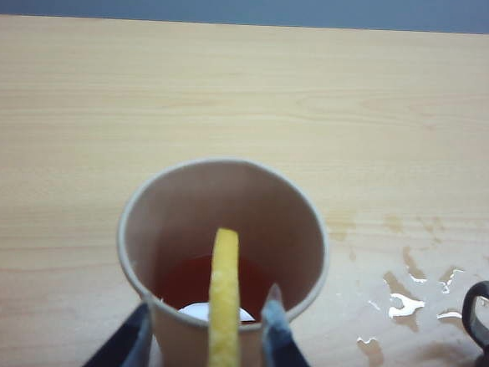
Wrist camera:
Side of the paper cup with respect to the end effector: left or right? Answer in a sentence.
With respect to the fingers, the paper cup is located on the left.
Along the line the hand is pointing, how far ahead of the fingertips does the paper cup lie (metres)? Answer in a sentence.
The forward distance from the fingertips along the tool axis to the paper cup is 0.070m.
Find: distance between gripper tips and the lemon slice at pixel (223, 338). Use metres. Answer in a sentence.
The distance separating the lemon slice from the fingertips is 0.015m.
